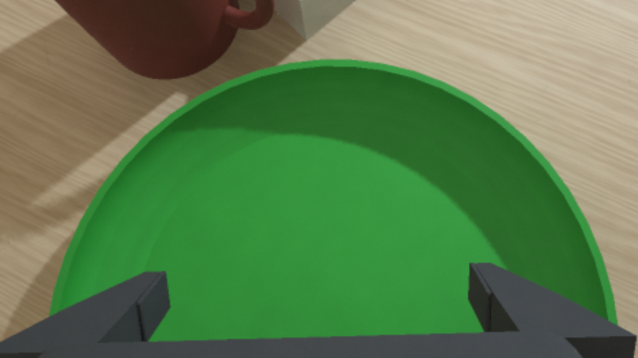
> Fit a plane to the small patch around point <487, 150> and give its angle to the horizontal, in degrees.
36 degrees
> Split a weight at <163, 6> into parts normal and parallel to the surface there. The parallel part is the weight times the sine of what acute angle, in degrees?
90 degrees
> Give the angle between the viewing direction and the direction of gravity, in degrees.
15 degrees
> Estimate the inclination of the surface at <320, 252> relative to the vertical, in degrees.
90 degrees
